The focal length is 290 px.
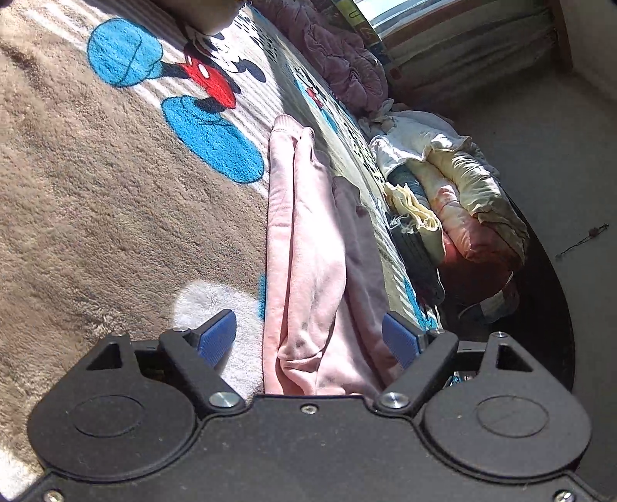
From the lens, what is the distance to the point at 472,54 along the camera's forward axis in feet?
4.508

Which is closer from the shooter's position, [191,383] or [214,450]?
[214,450]

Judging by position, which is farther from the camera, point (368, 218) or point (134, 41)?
point (368, 218)

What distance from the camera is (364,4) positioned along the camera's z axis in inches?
48.58

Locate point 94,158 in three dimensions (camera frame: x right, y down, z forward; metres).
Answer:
(-0.112, -0.047, 0.113)

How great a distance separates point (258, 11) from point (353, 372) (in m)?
1.274

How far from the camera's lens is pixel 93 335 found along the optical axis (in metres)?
0.085

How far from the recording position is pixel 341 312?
0.266m

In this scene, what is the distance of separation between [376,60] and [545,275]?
1444 mm

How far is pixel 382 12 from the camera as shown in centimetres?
133.0

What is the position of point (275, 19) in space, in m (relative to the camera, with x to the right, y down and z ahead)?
(-0.153, -1.024, 0.979)

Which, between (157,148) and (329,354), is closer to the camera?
(157,148)

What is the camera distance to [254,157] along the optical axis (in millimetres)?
261

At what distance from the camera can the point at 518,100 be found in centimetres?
147.4

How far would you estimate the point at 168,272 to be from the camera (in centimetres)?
13.2

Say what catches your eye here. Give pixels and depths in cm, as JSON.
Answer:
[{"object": "plush rug", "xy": [96, 212], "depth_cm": 10.6}, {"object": "pink garment", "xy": [308, 247], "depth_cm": 21.9}]

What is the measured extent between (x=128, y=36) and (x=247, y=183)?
18.7 cm

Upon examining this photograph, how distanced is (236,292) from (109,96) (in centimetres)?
15.5
